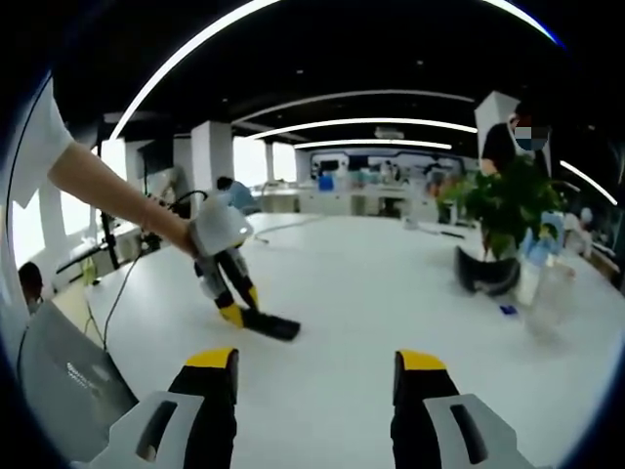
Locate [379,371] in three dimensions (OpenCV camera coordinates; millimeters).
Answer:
(84, 153, 222)

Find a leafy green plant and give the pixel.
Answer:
[508,200]

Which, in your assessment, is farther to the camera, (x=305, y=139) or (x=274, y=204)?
(x=305, y=139)

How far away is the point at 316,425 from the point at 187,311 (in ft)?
1.06

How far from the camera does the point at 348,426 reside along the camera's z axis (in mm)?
155

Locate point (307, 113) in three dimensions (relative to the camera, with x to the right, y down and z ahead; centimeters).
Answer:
(-12.0, -274.4, 346.2)

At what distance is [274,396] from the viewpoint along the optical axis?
0.643 ft

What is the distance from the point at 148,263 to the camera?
58.6 centimetres

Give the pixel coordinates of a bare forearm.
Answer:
(108, 191)

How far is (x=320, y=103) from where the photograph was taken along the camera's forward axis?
116.84 inches

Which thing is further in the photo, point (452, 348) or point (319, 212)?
point (319, 212)

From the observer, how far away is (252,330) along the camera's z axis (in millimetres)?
308

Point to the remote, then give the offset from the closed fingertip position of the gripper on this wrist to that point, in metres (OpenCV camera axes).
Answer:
[270,326], offset (-0.078, 0.060, 0.172)

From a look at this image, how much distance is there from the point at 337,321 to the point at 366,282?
0.481ft

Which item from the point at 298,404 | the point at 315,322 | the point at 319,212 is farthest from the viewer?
the point at 319,212

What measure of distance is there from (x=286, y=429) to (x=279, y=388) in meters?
0.06

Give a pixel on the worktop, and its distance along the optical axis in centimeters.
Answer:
(390, 293), 39.3 centimeters

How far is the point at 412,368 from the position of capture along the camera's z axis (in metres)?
0.08

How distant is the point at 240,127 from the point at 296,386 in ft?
15.61

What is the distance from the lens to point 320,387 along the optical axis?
0.684 ft

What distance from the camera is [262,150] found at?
14.606 feet
